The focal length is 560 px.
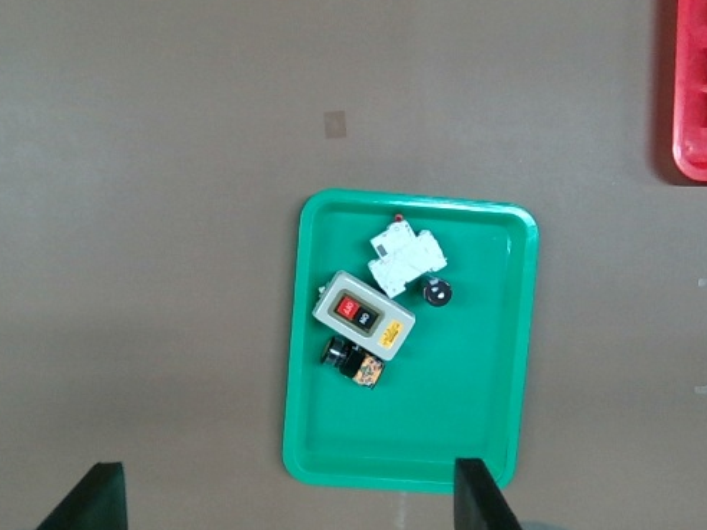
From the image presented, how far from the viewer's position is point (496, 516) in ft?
0.39

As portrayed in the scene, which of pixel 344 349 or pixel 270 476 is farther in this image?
pixel 270 476

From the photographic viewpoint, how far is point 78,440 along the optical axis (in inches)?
24.75

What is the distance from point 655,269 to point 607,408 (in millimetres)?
173

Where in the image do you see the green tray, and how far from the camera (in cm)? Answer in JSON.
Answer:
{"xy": [496, 342], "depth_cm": 65.0}

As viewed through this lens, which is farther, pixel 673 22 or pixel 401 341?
pixel 673 22

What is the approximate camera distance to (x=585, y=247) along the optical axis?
653mm

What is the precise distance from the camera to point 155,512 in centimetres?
64.1

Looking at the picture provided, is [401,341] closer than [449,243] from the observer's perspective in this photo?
Yes

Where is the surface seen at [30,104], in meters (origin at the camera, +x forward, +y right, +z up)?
(0.597, -0.359, 0.179)

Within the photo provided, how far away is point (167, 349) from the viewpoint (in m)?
0.63

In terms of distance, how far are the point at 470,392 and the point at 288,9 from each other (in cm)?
48.0

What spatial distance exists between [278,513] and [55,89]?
546 mm

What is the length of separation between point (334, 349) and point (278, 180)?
7.81 inches

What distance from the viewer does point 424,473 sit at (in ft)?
2.11

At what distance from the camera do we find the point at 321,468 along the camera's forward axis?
626 millimetres

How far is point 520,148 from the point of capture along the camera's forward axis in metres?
0.64

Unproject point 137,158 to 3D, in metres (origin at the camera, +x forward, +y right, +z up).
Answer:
(0.610, -0.242, 0.119)
